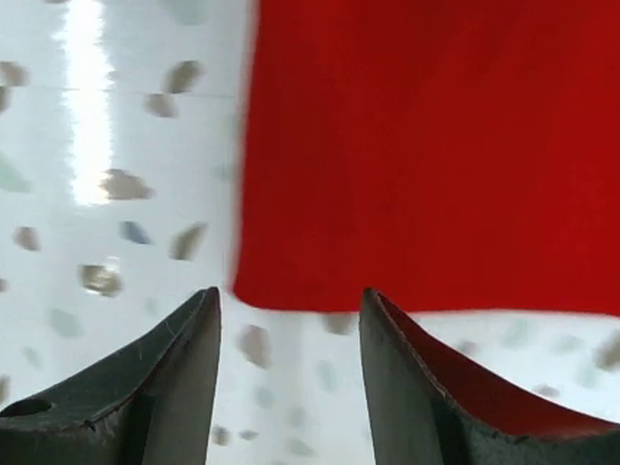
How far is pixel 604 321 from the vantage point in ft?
0.82

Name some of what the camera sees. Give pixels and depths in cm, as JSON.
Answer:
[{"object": "shirt", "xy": [500, 84], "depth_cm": 20.6}]

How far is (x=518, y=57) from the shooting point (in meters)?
0.20

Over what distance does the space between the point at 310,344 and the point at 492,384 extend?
0.516 feet

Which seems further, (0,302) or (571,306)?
(571,306)

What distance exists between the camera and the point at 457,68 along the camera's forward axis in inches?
8.00

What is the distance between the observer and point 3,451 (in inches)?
1.72

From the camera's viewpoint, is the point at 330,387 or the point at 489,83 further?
the point at 330,387

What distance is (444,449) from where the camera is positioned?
0.07 metres

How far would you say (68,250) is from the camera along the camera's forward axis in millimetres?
215

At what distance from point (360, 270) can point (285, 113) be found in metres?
0.07

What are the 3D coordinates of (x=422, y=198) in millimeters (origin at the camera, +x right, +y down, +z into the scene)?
(43, -13, 217)

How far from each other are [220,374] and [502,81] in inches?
6.32

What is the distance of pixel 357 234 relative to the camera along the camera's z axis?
0.22 metres

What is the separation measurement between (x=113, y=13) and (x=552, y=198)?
0.573 feet

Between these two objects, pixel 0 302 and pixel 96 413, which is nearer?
pixel 96 413

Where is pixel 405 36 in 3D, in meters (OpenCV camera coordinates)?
(0.033, -0.067, 0.197)

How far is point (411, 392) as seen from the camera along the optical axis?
3.48 inches
